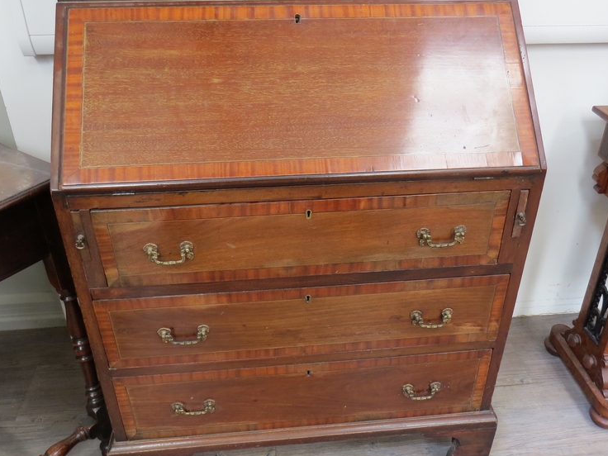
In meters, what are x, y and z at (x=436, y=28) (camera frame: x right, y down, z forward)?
(0.29, -0.44, 1.23)

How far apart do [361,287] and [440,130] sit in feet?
1.28

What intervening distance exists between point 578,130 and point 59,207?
164cm

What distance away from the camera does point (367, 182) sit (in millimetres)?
1117

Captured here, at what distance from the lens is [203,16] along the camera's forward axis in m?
1.20

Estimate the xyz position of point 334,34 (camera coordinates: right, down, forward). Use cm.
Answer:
(7, -42, 122)

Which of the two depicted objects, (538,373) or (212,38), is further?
(538,373)

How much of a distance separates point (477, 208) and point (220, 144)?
1.81 ft

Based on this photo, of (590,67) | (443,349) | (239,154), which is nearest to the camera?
(239,154)

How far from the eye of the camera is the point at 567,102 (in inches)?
72.4

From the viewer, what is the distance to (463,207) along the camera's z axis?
117 cm

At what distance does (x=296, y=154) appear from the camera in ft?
3.64

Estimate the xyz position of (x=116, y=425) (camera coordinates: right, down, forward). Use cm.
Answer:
(-47, 50, 143)

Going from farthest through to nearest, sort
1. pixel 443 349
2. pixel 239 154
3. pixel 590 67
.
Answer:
pixel 590 67
pixel 443 349
pixel 239 154

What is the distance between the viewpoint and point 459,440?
1565 millimetres

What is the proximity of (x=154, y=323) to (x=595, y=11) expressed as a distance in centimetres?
154

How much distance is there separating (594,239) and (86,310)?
5.97ft

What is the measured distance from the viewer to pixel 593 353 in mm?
1865

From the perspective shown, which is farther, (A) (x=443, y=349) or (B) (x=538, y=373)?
(B) (x=538, y=373)

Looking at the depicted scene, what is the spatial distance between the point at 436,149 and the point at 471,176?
9 cm

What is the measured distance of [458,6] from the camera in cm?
124

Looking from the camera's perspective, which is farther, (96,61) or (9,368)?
(9,368)

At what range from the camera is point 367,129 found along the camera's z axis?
1142 mm
